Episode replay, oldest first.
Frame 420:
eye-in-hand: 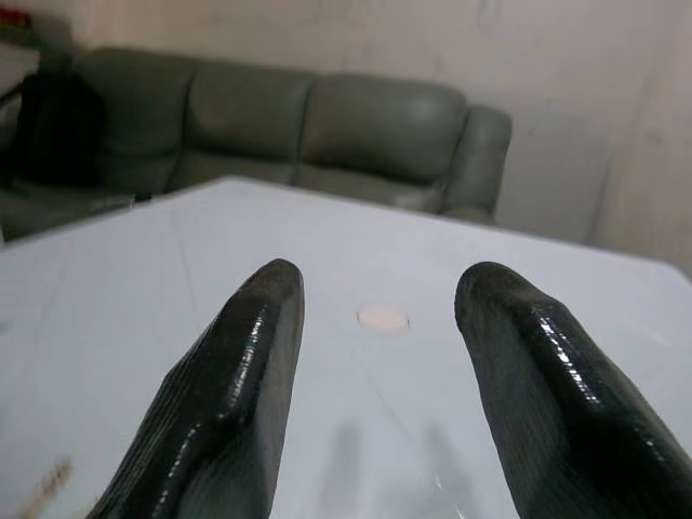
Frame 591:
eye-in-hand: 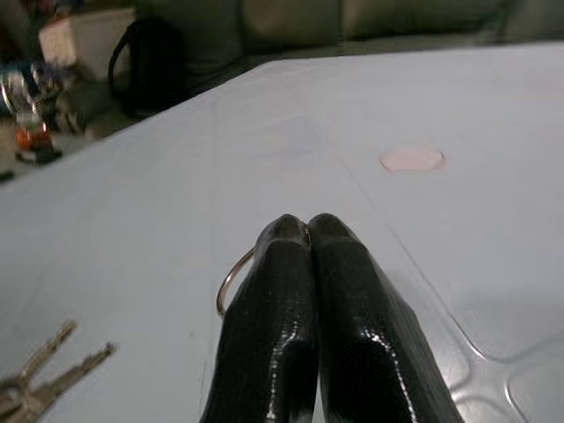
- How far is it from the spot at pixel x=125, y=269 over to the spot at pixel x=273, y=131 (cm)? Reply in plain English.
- approx 22.8 cm
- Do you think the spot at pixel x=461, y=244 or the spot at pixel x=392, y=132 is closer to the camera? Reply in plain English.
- It looks like the spot at pixel x=461, y=244 is nearer.
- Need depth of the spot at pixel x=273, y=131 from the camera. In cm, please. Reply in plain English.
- Estimated at 38.8 cm.
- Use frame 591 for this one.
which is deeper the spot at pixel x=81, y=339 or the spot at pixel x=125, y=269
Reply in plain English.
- That would be the spot at pixel x=125, y=269.
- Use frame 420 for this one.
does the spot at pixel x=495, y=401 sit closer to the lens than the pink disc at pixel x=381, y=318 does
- yes
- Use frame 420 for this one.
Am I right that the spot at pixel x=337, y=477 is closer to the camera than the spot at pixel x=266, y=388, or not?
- no
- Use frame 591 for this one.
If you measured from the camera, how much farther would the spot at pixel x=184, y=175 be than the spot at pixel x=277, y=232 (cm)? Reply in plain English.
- Around 23.3 cm, I think.
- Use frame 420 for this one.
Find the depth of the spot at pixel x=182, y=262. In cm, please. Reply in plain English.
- Looks like 45.7 cm.
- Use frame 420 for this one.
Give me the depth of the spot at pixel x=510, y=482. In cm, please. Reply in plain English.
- 7.4 cm, roughly.
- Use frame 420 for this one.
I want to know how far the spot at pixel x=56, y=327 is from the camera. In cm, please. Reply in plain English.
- 32.3 cm, roughly.
